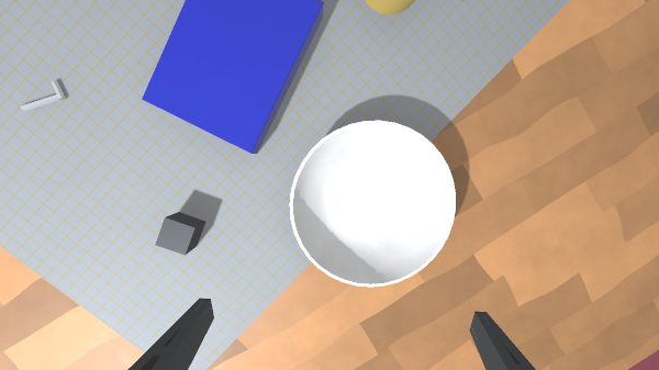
Operator: Report the distance the point at (x=648, y=115) lies ahead of the fingertips along the gripper's heading. Tell me briefly.
Robot: Approx. 27.0 cm.
Operator: What's the lateral misalignment of the box @ (x=234, y=48) relative to the jaws? Tell me briefly.
Robot: 9.7 cm to the left or so.
Operator: Q: how far are the fingertips from the bowl @ (x=372, y=203)? Tell me briefly.
Robot: The fingertips are 21.2 cm from the bowl @ (x=372, y=203).
Operator: What's the z-distance of the hex key @ (x=46, y=100) from the camera? Tell me briefly.
Robot: Looks like 26.2 cm.
Operator: how far do the fingers have to go forward to get to the box @ (x=234, y=48)
Tell me briefly.
Robot: The box @ (x=234, y=48): 20.2 cm.
Operator: If the gripper were to line up with the block @ (x=180, y=233), would it shift left or right? Tell me briefly.
Robot: Left, no doubt.
Operator: How much more forward travel do the fingers need to be level with the block @ (x=180, y=233)? Tell me briefly.
Robot: 15.3 cm in the pointing direction.
Operator: For alignment with the hex key @ (x=46, y=100), is a left correction of the hand required?
Robot: yes
